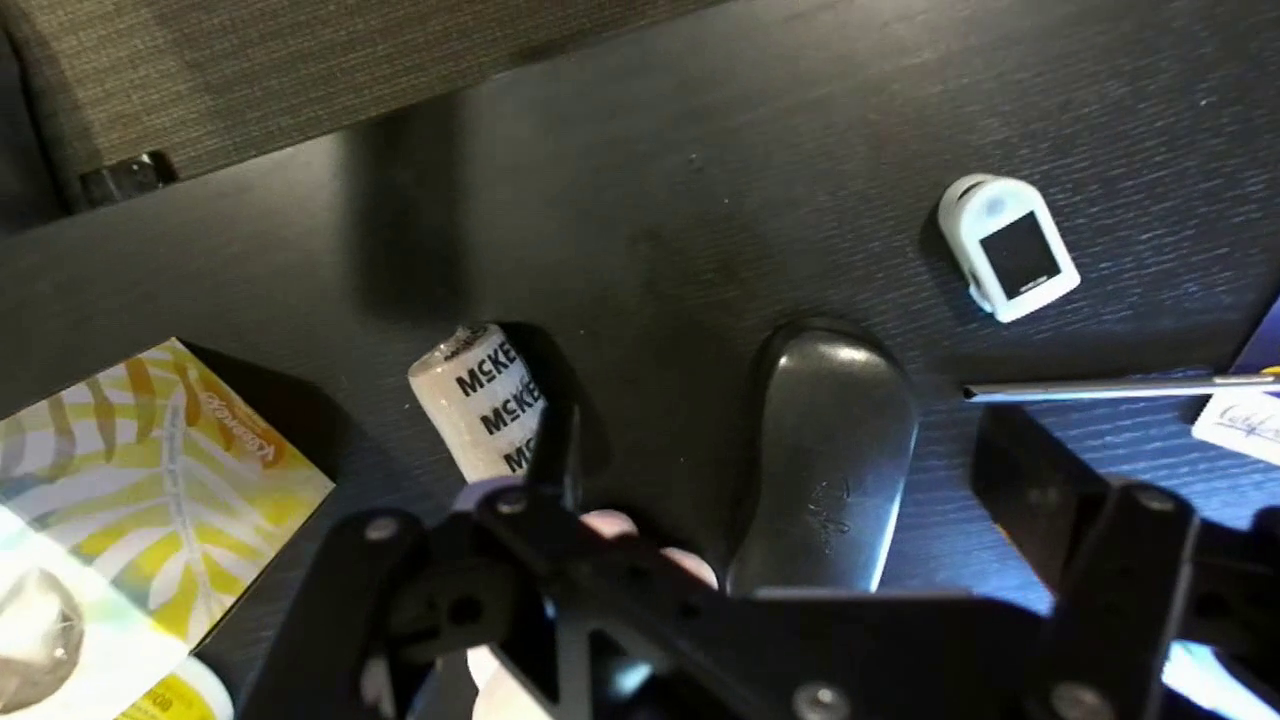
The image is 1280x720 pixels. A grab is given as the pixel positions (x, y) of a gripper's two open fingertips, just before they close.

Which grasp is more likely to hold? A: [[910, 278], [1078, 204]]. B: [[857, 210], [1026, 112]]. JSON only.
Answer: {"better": "A", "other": "slips"}

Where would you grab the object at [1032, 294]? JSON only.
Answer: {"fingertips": [[930, 269], [1050, 203]]}

